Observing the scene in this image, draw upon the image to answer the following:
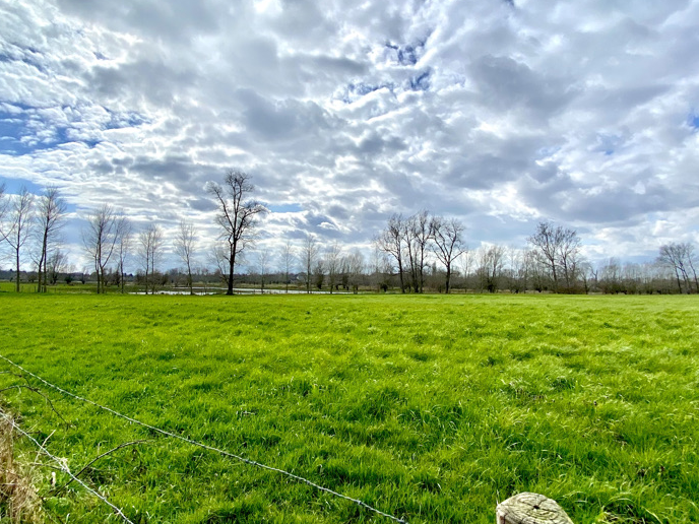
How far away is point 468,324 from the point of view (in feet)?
50.3

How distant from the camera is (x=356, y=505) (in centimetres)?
461

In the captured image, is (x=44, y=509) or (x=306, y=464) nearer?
(x=44, y=509)

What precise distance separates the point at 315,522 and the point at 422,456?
179 centimetres

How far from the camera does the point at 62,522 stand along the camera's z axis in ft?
14.2

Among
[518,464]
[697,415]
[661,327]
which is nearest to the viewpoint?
[518,464]

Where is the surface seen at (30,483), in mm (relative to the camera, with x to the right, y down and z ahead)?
(-3191, 2202, 4372)

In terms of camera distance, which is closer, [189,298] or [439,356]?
[439,356]

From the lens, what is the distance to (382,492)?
4810 millimetres

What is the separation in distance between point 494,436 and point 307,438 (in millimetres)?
2545

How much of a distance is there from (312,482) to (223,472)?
1153 mm

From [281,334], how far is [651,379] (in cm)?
981

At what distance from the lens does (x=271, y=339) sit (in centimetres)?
1339

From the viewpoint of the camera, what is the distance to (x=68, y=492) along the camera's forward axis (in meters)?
4.87

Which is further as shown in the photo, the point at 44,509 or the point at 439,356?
the point at 439,356

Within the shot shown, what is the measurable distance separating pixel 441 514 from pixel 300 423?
8.93 ft

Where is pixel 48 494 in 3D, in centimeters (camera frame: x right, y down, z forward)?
(-323, 247, 470)

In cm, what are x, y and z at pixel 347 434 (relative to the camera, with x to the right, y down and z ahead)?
(-4, 244, 636)

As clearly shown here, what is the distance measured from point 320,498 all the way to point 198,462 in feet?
5.75

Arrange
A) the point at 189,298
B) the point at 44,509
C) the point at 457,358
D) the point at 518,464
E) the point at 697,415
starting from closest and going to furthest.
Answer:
the point at 44,509
the point at 518,464
the point at 697,415
the point at 457,358
the point at 189,298

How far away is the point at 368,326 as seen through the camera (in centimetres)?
1535

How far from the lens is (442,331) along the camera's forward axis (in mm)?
13896

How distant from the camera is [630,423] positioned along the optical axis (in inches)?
248
